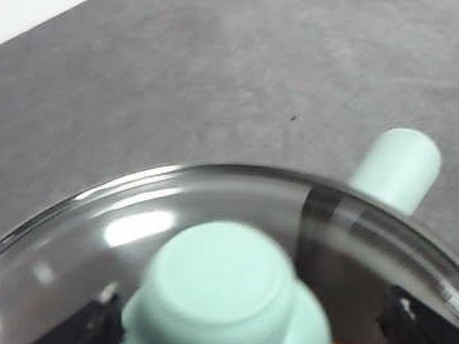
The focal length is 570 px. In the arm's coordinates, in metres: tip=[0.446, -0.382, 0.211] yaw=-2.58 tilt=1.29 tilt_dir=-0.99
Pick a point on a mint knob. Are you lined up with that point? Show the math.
Mint knob: at (221, 337)
Spot straight below the gripper: (257, 307)
Error right in the image ≈ -0.007 m
Error up in the image ≈ -0.015 m
Image right, in the arm's axes = (cos(yaw), sin(yaw)) = (cos(-2.58), sin(-2.58)) = (-0.846, -0.533)
Image up, in the arm's axes = (-sin(yaw), cos(yaw)) = (0.533, -0.846)
Move = error right × image right + error up × image up = -0.007 × (-0.846, -0.533) + (-0.015) × (0.533, -0.846) = (-0.002, 0.016) m
New position = tip + move = (0.446, -0.382) + (-0.002, 0.016) = (0.444, -0.366) m
Distance to move = √((-0.002)² + 0.016²) = 0.016 m
Lined up (within 0.02 m)? 0.016 < 0.02, so yes
